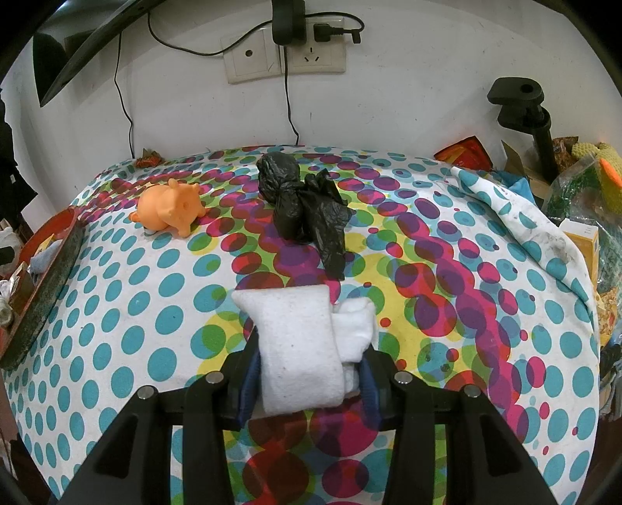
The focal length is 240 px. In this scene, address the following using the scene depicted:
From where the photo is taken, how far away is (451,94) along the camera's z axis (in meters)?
0.21

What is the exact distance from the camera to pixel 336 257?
14.8 cm

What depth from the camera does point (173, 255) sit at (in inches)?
7.22

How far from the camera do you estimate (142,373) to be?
11.1 cm

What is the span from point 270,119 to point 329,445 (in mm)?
372

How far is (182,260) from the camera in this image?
0.18 meters

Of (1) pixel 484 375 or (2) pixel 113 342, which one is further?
(2) pixel 113 342

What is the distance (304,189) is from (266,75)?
0.21 metres

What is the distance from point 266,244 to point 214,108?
27.9cm

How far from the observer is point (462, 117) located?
23.0cm

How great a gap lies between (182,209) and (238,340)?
0.13 metres

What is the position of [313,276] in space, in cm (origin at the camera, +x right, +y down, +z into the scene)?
(0.2, 0.8, 15.8)

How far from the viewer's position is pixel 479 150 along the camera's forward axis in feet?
0.81

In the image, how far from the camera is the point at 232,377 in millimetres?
72

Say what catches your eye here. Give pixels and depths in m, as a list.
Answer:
- folded white cloth [299,346]: 0.083 m

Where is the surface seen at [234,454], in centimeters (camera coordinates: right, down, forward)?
(-3.7, 9.4, 8.3)

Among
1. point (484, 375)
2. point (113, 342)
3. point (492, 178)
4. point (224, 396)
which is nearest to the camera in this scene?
point (224, 396)

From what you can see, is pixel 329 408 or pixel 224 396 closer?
pixel 224 396
